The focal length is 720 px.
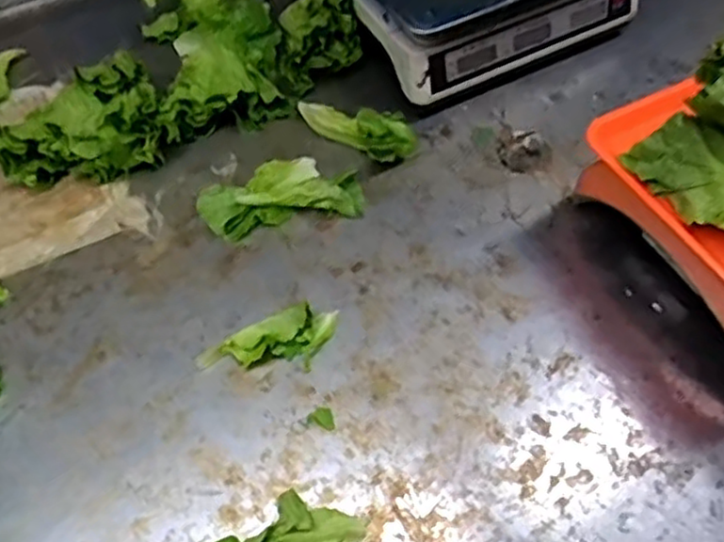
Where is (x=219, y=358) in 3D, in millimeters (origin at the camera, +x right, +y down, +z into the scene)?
(-127, 79, 647)

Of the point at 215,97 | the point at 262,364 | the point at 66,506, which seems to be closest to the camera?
the point at 66,506

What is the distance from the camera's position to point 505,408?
61.2 cm

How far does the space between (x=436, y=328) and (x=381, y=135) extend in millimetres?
230

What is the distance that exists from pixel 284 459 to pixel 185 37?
0.557m

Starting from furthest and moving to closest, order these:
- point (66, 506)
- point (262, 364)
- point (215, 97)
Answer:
point (215, 97) > point (262, 364) > point (66, 506)

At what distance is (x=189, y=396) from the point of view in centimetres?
62.8

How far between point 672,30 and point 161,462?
0.800 meters

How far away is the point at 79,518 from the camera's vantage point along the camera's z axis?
22.36 inches

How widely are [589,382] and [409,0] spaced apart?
445 millimetres

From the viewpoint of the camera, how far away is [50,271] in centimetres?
71.6

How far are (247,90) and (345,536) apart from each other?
494 mm

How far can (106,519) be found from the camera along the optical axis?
0.566 meters

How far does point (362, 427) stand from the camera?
23.85 inches

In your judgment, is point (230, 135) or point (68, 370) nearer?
point (68, 370)

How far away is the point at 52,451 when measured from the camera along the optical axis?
60.4 cm

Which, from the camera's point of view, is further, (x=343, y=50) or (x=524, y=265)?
(x=343, y=50)

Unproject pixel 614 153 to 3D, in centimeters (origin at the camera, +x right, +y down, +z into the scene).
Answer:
(22.3, -10.3, 63.1)

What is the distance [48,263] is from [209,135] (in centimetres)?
21.7

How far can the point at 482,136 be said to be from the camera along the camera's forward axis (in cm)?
81.3

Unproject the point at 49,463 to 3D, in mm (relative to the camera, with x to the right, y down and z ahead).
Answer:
(-257, 160, 598)

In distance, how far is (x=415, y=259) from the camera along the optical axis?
71.3cm

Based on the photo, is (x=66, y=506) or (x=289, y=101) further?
(x=289, y=101)
